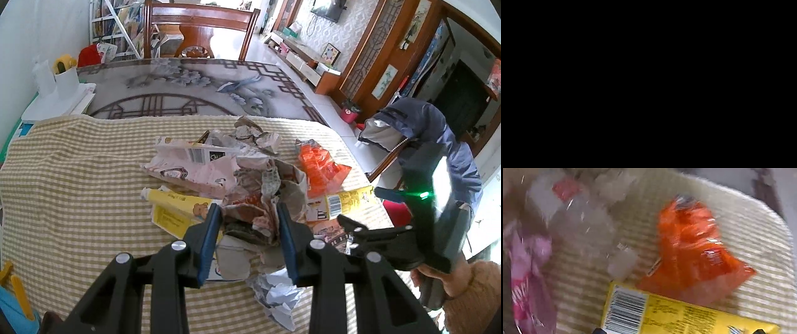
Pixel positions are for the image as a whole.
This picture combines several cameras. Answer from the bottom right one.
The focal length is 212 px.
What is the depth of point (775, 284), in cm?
24.7
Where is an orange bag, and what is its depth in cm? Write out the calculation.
Location: (695, 244)
Endpoints: (658, 241), (755, 273)
Size in pixels = √((755 - 658)² + (273 - 241)²) = 102 px
Actual size ≈ 9.7 cm
Depth = focal length × actual size / size in pixels = 212 × 9.7 / 102 = 20.2 cm
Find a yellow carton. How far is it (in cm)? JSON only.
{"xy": [688, 320], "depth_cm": 13.7}
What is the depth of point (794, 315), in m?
0.232
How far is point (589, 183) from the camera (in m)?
0.202
